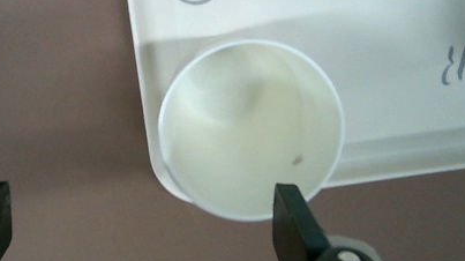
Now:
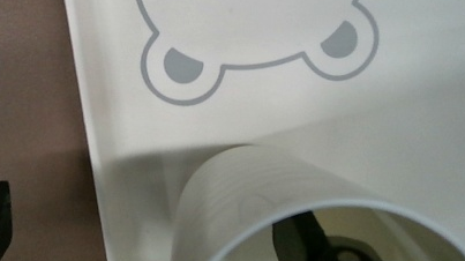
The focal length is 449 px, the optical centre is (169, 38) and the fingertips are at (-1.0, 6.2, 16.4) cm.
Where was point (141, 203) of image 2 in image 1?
[165, 70]
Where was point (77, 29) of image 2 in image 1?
out of view
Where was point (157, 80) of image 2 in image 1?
out of view
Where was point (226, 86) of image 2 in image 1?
out of view
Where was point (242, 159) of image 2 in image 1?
[232, 42]
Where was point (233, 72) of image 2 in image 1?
out of view
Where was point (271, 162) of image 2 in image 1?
[251, 41]
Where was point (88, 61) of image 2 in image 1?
out of view
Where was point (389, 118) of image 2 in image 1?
[334, 17]
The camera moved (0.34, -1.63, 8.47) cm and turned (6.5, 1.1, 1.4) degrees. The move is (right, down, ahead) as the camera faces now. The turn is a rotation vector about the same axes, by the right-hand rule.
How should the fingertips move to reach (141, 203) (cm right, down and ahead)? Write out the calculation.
Match in image 1: (165, 70)
Lens distortion: small
With the camera's turn undone = (165, 70) rotated by (-6.5, -1.1, -1.4) degrees = (158, 122)
Parallax in y = 122 - 203 = -81 px
Pixels from centre = 122 - 38 = 84 px
Depth = (focal length * move down - pixels from centre * move ahead) / parallax = (449 * (-1.63) - 84 * 8.47) / (-81) = (-731.87 - 711.48) / (-81) = -1443.35 / (-81) = 17.8 cm
Right of the camera = (x - centre x) * depth / focal length = (141 - 169) * 17.8 / 449 = -1.1 cm
Down from the camera = (y - centre y) * depth / focal length = (203 - 38) * 17.8 / 449 = 6.5 cm
Offset = (right, down, depth) - fingertips = (-1.1, 6.5, 17.8) - (-1.0, 6.2, 16.4) = (-0.1, 0.3, 1.4) cm
Between the fingers? maybe
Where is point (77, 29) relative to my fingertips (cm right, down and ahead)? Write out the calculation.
Match in image 1: out of view, so can't triangulate
Estimated depth ~ 16.2 cm
Right of the camera = (x - centre x) * depth / focal length = (77 - 169) * 16.2 / 449 = -3.3 cm
Down from the camera = (y - centre y) * depth / focal length = (29 - 38) * 16.2 / 449 = -0.3 cm
Offset = (right, down, depth) - fingertips = (-3.3, -0.3, 16.2) - (-1.0, 6.2, 16.4) = (-2.3, -6.5, -0.2) cm
Between the fingers? no
